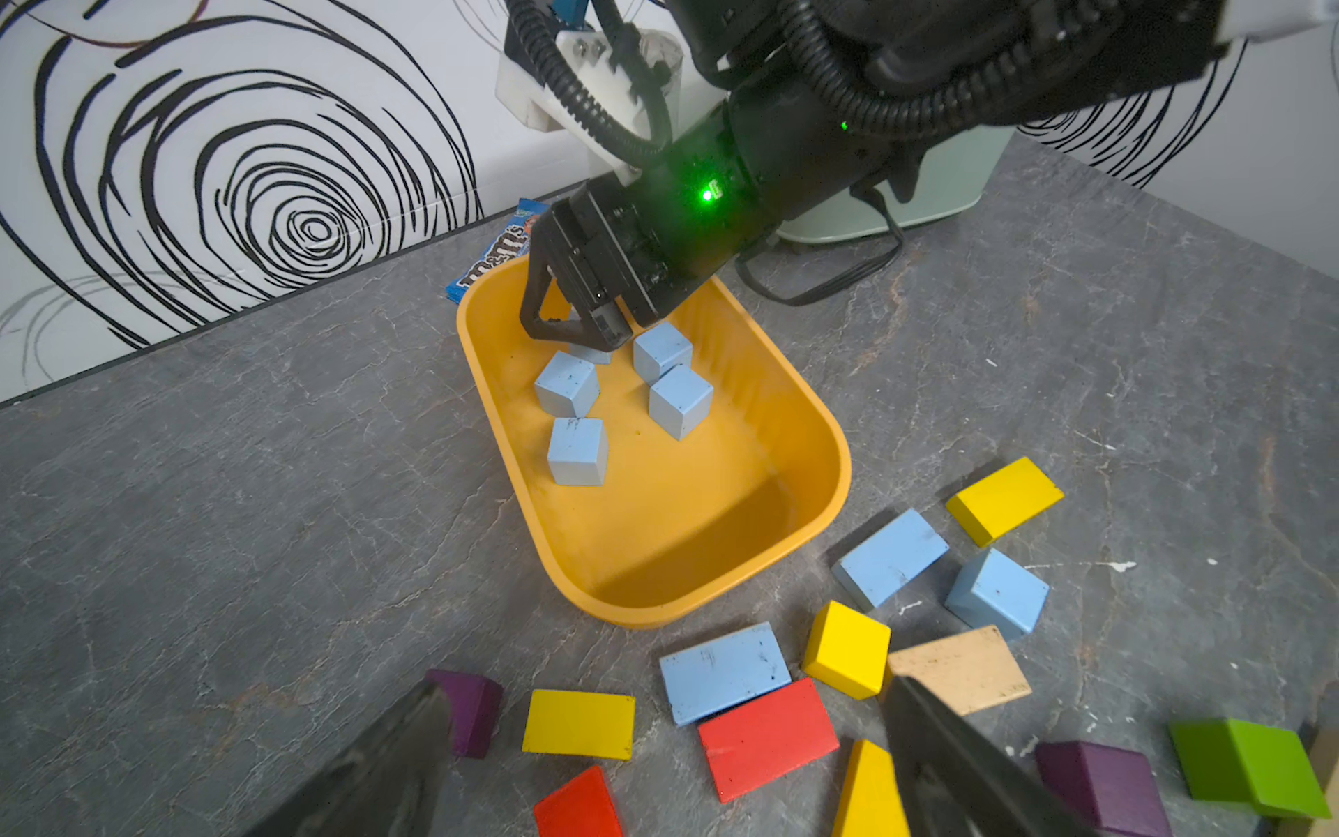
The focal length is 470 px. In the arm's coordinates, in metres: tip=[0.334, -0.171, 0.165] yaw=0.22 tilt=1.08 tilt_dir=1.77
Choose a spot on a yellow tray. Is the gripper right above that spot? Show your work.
Yellow tray: at (651, 615)
Going straight down, the gripper lands at: (657, 738)
Gap right in the picture ≈ -0.003 m
Gap up in the picture ≈ 0.038 m
Picture right, in the arm's axes = (cos(yaw), sin(yaw)) = (cos(0.22), sin(0.22)) = (0.976, 0.218)
Picture up, in the arm's axes = (-sin(yaw), cos(yaw)) = (-0.218, 0.976)
Move = gap right × picture right + gap up × picture up = -0.003 × (0.976, 0.218) + 0.038 × (-0.218, 0.976) = (-0.011, 0.036) m
Goal = tip + move = (0.334, -0.171) + (-0.011, 0.036) = (0.323, -0.135) m
Distance to move = √((-0.011)² + 0.036²) = 0.038 m
Lined up (within 0.02 m)? 0.038 ≥ 0.02, so no
